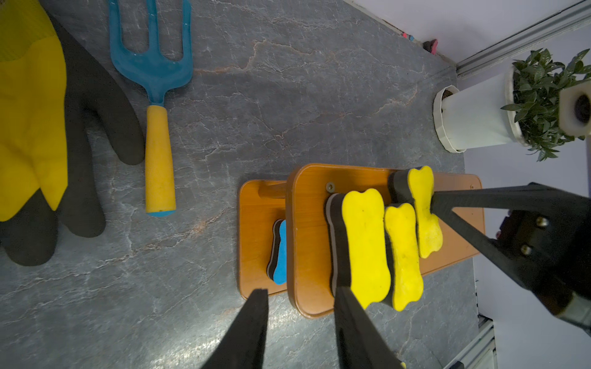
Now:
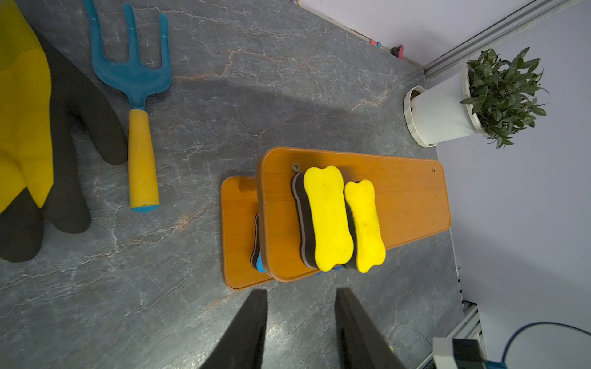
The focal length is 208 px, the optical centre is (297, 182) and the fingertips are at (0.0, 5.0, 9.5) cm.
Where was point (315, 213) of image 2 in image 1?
[352, 245]
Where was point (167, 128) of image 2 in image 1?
[186, 125]
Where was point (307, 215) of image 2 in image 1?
[342, 246]
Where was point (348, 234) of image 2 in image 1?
[386, 267]
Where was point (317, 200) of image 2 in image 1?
[355, 229]
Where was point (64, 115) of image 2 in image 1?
[79, 110]
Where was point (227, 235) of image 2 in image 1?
[244, 242]
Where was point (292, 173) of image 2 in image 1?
[326, 194]
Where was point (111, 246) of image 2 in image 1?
[126, 251]
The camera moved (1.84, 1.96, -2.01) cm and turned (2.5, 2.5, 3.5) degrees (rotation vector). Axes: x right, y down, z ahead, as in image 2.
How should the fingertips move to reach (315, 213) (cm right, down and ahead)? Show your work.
Match in image 1: (352, 245)
Lens distortion: small
With the camera's turn undone = (352, 245) rotated by (-2.5, -2.5, -3.5) degrees = (347, 251)
Shift in y = 251 - 213 = 38 px
Pixels from centre = 251 - 182 = 69 px
Depth = (focal length · move down - pixels from centre · move ahead) / shift = (208 · 1.96 - 69 · (-2.01)) / 38 = (407.68 - (-138.69)) / 38 = 546.37 / 38 = 14.4 cm
Right of the camera ≈ 1.2 cm
Down from the camera ≈ 2.0 cm
From the fingertips = (right, down, depth) - fingertips = (1.2, 2.0, 14.4) - (0.0, 5.0, 9.5) = (1.2, -3.0, 4.9) cm
Between the fingers? no
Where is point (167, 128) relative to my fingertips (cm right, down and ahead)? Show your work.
Match in image 1: (186, 125)
Lens distortion: small
With the camera's turn undone = (186, 125) rotated by (-2.5, -2.5, -3.5) degrees = (172, 141)
Shift in y = 141 - 128 = 13 px
Pixels from centre = 141 - 182 = -41 px
Depth = (focal length · move down - pixels from centre · move ahead) / shift = (208 · 1.96 - (-41) · (-2.01)) / 13 = (407.68 - 82.41) / 13 = 325.27 / 13 = 25.0 cm
Right of the camera ≈ -15.7 cm
Down from the camera ≈ -6.1 cm
From the fingertips = (right, down, depth) - fingertips = (-15.7, -6.1, 25.0) - (0.0, 5.0, 9.5) = (-15.7, -11.1, 15.5) cm
Between the fingers? no
